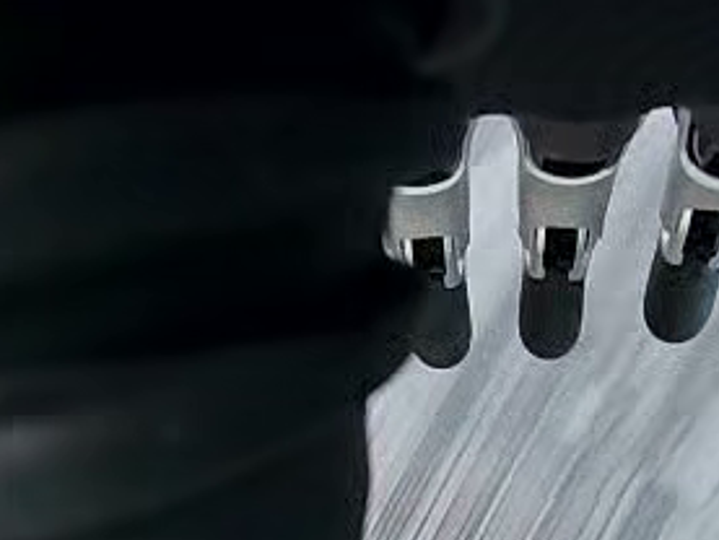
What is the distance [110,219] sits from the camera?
0.175 ft

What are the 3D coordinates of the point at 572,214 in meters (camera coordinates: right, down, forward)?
(0.042, -0.011, 0.156)

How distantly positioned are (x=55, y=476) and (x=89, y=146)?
0.070ft

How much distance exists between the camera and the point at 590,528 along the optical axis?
542 millimetres

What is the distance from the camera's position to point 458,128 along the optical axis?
74 millimetres

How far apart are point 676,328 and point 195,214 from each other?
0.472 ft

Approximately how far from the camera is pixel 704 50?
0.082m

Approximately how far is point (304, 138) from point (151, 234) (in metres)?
0.012

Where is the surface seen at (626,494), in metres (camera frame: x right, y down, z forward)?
(0.194, 0.162, 0.538)

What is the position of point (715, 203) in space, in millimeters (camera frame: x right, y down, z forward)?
(63, -12, 135)

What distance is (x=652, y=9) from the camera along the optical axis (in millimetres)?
75

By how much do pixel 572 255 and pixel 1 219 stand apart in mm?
133

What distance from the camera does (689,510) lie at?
513 mm

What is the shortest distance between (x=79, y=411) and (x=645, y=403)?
1.833 feet

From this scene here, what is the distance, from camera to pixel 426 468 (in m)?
0.620

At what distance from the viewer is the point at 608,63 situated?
0.081 meters

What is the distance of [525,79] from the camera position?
0.268ft
